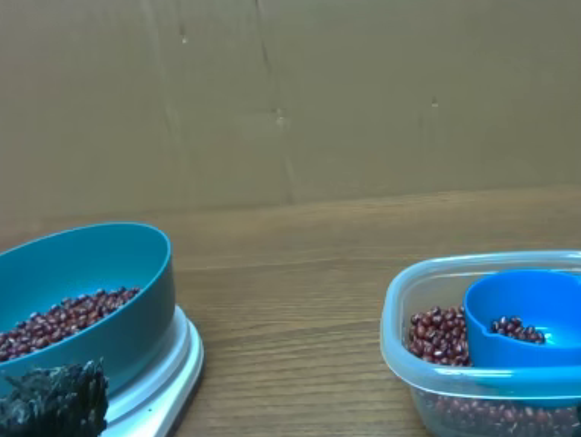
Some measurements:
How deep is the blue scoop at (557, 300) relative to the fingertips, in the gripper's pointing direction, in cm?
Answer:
19.5 cm
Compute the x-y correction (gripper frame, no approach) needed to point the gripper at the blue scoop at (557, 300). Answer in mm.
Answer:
right 134 mm, then down 116 mm
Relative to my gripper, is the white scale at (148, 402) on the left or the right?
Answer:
left
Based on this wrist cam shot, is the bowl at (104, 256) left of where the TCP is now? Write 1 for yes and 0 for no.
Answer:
1
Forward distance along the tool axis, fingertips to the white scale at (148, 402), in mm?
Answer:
169 mm
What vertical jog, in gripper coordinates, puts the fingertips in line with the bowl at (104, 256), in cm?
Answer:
down 13.0 cm
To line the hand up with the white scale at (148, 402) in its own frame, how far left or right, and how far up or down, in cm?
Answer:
left 13.3 cm, then down 17.9 cm
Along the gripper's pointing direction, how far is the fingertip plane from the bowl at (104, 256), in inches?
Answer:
10.8 in
